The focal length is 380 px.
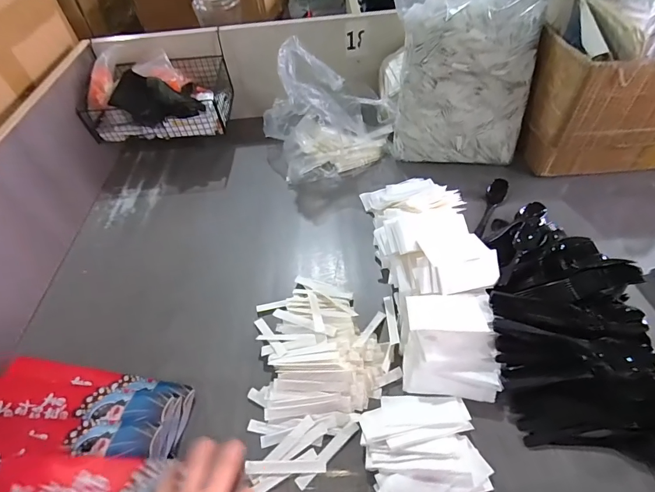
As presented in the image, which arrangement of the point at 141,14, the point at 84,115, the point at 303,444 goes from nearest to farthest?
the point at 303,444, the point at 84,115, the point at 141,14

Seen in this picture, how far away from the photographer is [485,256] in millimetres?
508

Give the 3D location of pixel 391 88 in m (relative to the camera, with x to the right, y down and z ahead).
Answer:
(0.131, -0.322, 0.780)

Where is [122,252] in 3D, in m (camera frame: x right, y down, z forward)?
(-0.360, 0.011, 0.670)

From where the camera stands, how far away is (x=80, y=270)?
2.129 feet

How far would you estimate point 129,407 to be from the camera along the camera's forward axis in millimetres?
446

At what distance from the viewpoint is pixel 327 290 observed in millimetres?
576

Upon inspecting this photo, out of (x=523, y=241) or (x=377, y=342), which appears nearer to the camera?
(x=377, y=342)

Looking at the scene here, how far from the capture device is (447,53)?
2.106 ft

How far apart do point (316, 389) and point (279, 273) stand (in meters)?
0.214

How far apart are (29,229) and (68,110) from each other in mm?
243

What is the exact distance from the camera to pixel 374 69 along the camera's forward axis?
32.41 inches

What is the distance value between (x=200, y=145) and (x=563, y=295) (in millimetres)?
745

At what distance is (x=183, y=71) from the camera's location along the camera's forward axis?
0.793 metres

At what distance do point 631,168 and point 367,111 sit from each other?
0.507 metres

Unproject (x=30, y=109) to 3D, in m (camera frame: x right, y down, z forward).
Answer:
(-0.474, -0.217, 0.606)

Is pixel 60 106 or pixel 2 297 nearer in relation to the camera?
pixel 2 297

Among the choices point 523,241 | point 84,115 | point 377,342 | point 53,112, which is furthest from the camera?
point 84,115

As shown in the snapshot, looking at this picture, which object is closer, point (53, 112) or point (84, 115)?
point (53, 112)

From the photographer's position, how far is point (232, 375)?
1.662 ft

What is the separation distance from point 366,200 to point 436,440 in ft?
1.330

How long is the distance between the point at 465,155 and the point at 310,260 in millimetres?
366

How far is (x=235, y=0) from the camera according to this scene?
82.6 centimetres
